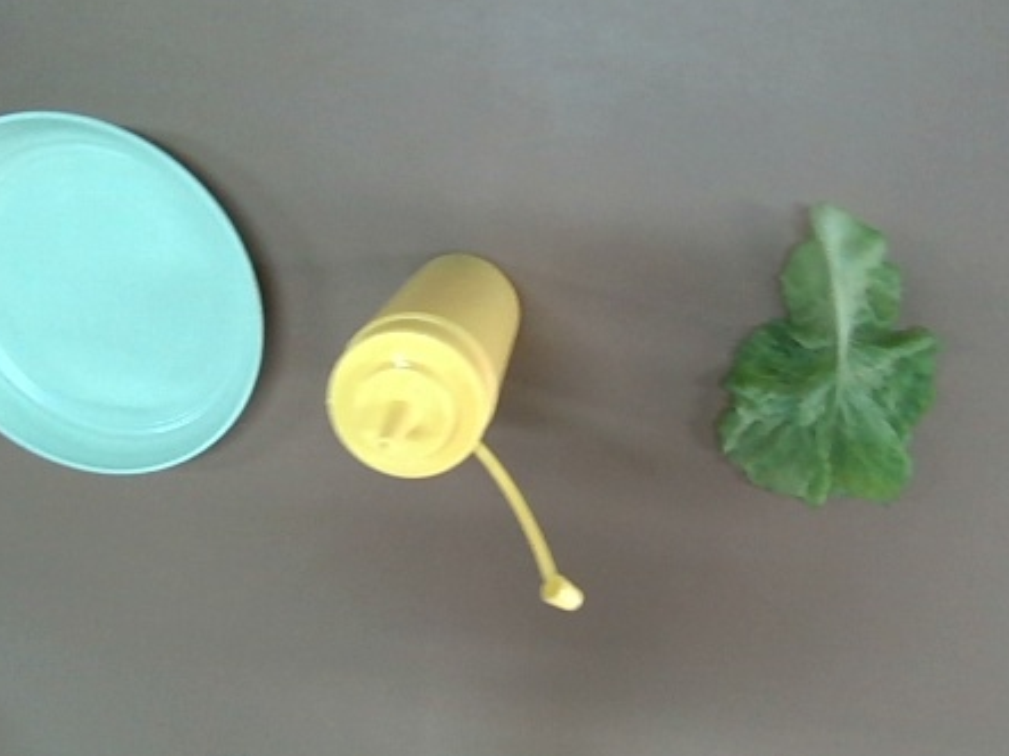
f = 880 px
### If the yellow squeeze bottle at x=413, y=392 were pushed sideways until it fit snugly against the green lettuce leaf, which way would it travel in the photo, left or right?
right

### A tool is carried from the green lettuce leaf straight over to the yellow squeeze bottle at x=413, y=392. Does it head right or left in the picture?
left

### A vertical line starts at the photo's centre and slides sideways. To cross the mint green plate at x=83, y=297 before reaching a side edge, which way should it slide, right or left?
left

